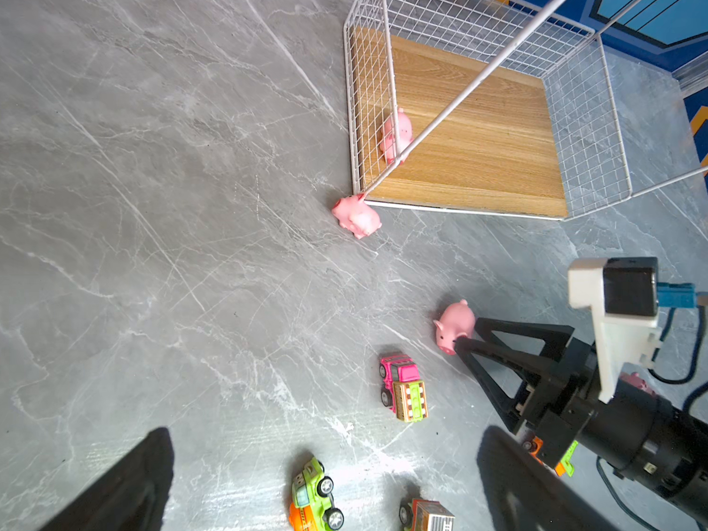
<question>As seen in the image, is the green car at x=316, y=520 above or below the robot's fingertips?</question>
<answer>Below.</answer>
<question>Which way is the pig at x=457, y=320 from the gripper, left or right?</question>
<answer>Right.</answer>
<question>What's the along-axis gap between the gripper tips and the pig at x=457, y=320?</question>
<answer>About 19.3 cm.</answer>
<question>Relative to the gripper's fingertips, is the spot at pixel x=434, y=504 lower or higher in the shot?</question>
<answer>Lower.</answer>
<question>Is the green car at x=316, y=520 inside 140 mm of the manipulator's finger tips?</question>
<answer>Nope.</answer>
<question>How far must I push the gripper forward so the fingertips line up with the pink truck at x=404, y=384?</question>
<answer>About 13.6 cm.</answer>
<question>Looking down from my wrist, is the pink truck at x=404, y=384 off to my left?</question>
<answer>Nope.</answer>
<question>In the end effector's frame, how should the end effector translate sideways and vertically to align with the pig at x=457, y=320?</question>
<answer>Right by 13.0 cm, down by 9.8 cm.</answer>
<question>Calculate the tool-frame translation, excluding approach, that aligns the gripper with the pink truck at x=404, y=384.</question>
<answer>Right by 6.7 cm, down by 11.9 cm.</answer>
